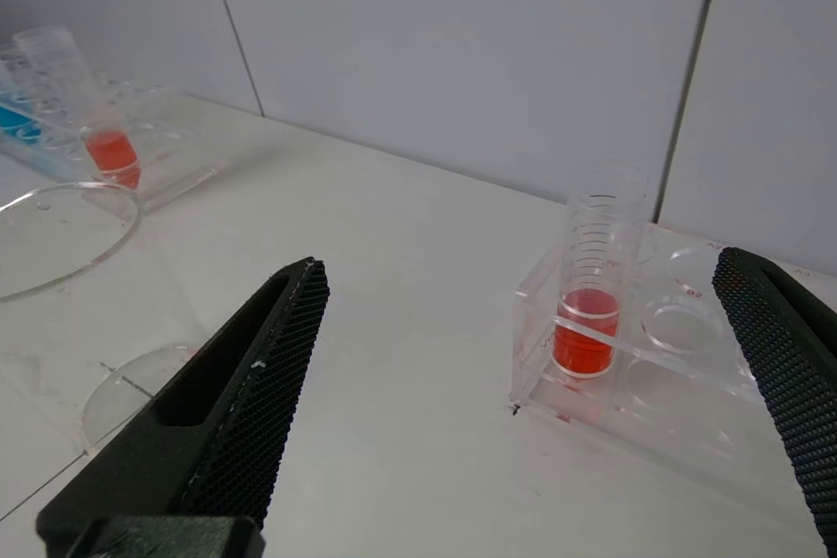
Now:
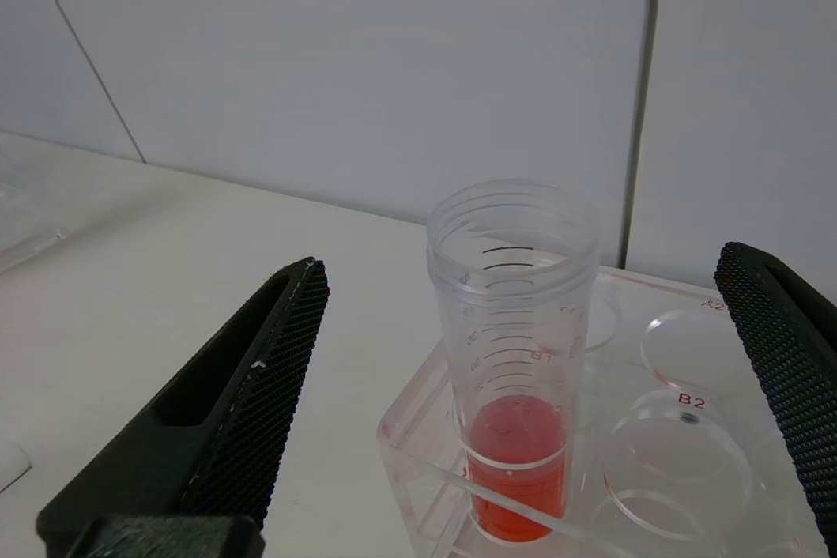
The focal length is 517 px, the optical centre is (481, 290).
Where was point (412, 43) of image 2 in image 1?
[513, 38]
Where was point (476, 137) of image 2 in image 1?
[553, 112]
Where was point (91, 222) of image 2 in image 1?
[236, 162]
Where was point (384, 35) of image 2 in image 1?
[492, 31]
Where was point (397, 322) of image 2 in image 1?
[490, 245]
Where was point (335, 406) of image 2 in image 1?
[452, 296]
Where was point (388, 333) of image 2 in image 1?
[483, 252]
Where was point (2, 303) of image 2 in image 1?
[190, 218]
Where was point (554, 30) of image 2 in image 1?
[623, 38]
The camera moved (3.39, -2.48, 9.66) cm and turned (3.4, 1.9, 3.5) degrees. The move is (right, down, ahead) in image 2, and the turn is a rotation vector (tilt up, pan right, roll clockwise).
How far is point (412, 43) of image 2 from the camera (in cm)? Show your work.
Match in image 1: (513, 38)
Lens distortion: small
Corrected for the turn = (513, 38) rotated by (-3.4, -1.9, -3.5) degrees = (481, 74)
Disparity in x = 481 − 412 = 69 px
Pixels from centre = 481 − 481 = 0 px
Depth = (focal length × move right − pixels from centre × move ahead) / disparity = (517 × 3.39 − 0 × 9.66) / 69 = (1752.63 − 0) / 69 = 1752.63 / 69 = 25.4 cm
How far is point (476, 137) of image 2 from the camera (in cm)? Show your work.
Match in image 1: (553, 112)
Lens distortion: small
Corrected for the turn = (553, 112) rotated by (-3.4, -1.9, -3.5) degrees = (525, 143)
Disparity in x = 525 − 476 = 49 px
Pixels from centre = 525 − 481 = 44 px
Depth = (focal length × move right − pixels from centre × move ahead) / disparity = (517 × 3.39 − 44 × 9.66) / 49 = (1752.63 − 425.04) / 49 = 1327.59 / 49 = 27.1 cm
